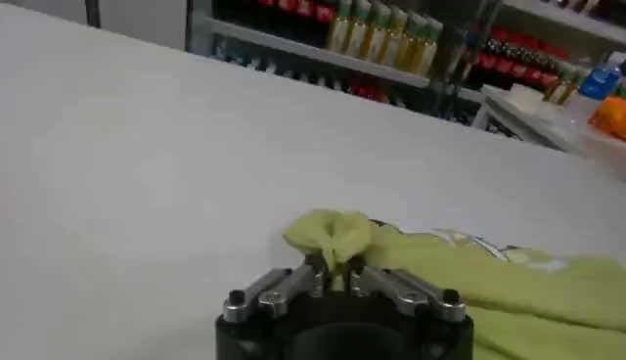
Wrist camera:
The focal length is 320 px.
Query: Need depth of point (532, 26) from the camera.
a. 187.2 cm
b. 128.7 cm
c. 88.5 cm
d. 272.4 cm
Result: b
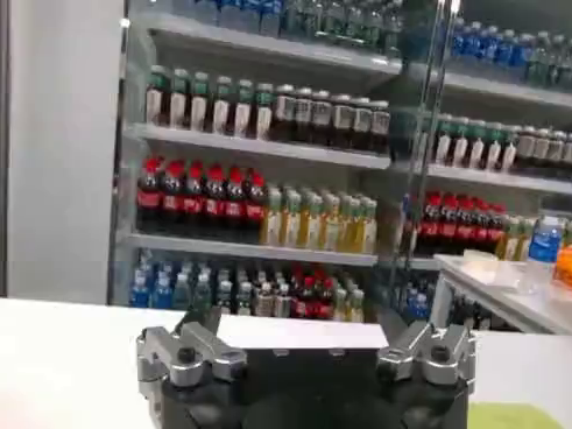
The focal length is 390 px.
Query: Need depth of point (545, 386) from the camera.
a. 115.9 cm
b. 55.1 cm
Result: b
